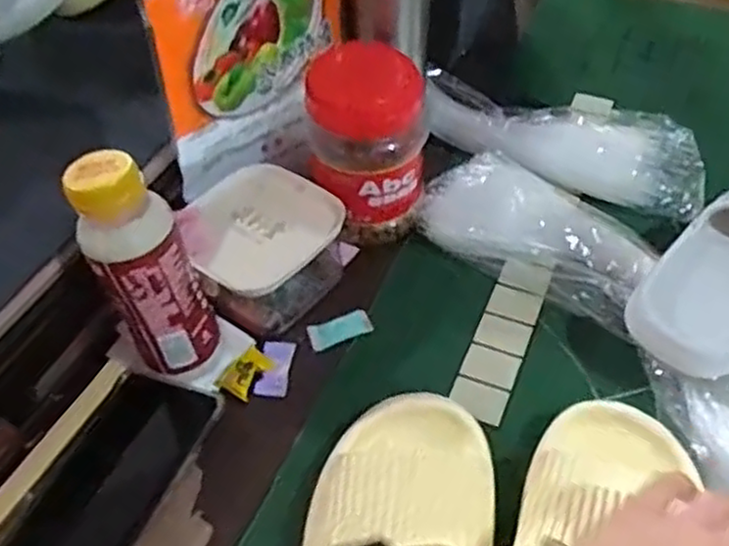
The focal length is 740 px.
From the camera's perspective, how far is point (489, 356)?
0.54m

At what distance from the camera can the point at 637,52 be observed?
0.80 metres

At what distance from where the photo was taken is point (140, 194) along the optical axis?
0.43 m

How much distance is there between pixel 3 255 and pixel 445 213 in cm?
53.0

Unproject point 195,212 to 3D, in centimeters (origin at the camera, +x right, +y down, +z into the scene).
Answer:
(-12.7, -4.5, 56.6)

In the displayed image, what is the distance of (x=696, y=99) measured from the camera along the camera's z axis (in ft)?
2.44

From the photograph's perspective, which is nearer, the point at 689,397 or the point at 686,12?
the point at 689,397

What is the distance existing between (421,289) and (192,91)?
22.0 centimetres

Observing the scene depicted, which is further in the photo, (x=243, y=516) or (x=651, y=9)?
(x=651, y=9)

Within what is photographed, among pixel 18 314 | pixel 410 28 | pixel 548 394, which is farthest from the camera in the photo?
pixel 410 28

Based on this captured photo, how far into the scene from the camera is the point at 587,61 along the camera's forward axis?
784 mm

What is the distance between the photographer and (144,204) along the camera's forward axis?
0.44 meters

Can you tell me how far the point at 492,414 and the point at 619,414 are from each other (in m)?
0.09

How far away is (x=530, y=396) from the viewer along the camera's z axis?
1.675 ft

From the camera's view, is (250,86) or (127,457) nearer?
(250,86)

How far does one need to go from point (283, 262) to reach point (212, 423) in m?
0.12

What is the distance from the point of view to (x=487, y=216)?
0.59 m

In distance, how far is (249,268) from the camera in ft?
1.68

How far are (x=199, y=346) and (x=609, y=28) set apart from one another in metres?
0.60

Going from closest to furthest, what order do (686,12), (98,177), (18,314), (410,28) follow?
(98,177) < (18,314) < (410,28) < (686,12)

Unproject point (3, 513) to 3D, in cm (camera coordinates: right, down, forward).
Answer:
(-22.4, 15.0, 47.3)

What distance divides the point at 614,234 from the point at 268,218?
0.27 meters

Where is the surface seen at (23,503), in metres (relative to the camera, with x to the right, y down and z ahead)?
(-0.218, 0.147, 0.486)
